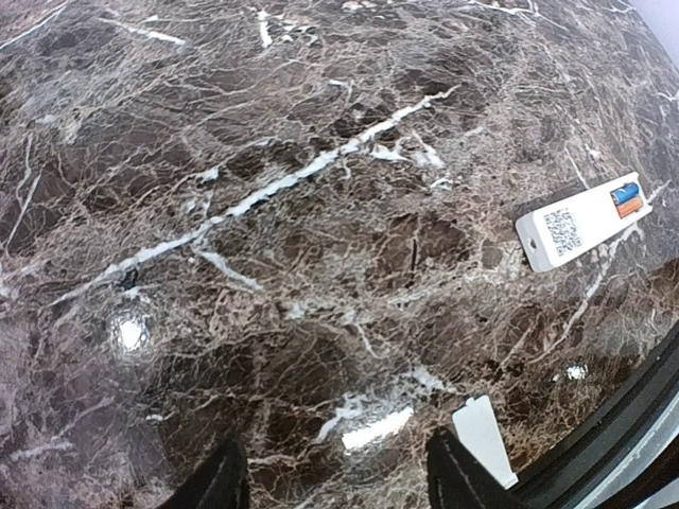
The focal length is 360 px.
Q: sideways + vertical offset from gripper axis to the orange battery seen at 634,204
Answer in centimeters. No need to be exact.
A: Right by 23 cm, up by 4 cm
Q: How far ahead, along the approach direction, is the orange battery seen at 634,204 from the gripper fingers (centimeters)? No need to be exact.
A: 15 cm
